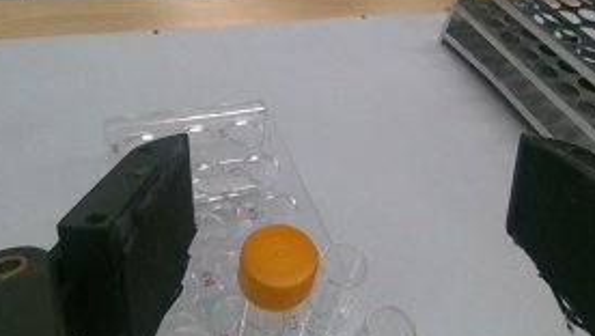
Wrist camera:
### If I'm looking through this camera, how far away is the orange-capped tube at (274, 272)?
11.9 cm

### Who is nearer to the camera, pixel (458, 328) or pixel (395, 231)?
pixel (458, 328)

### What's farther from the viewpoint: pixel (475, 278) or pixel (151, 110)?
pixel (151, 110)

